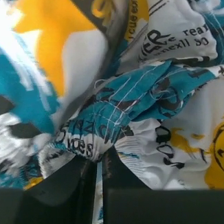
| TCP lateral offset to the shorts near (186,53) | right 0.04 m |
